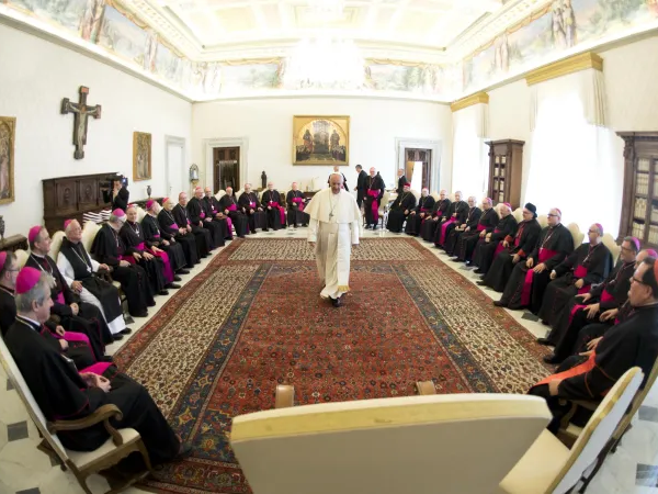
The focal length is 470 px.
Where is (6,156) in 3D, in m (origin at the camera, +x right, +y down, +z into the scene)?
(-5.14, -1.44, 7.51)

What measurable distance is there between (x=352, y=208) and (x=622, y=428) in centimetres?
481

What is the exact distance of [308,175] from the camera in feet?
59.2

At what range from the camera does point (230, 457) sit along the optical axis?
11.3 ft

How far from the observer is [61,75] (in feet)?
30.0

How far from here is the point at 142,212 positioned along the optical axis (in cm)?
822

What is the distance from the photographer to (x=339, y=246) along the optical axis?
23.2ft

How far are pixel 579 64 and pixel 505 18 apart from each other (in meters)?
3.77

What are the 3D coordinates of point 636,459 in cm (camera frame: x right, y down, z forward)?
(232, 160, 354)

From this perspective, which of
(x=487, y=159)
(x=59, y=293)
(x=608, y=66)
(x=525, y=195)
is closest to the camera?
(x=59, y=293)

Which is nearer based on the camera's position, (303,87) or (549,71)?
(549,71)

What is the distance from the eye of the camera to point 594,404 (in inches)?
119

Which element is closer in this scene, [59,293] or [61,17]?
[59,293]

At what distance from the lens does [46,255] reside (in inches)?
201

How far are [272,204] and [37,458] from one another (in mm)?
11363

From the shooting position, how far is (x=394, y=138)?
1786cm

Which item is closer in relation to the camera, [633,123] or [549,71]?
[633,123]

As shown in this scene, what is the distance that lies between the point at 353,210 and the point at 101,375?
4.53m

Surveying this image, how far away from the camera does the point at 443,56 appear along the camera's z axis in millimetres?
16995

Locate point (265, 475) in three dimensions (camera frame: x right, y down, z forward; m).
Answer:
(-0.17, 0.62, 1.27)

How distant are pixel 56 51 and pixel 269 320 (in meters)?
6.87

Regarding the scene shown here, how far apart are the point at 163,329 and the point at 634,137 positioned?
7839 mm

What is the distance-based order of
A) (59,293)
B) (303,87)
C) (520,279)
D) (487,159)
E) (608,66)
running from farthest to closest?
(303,87)
(487,159)
(608,66)
(520,279)
(59,293)
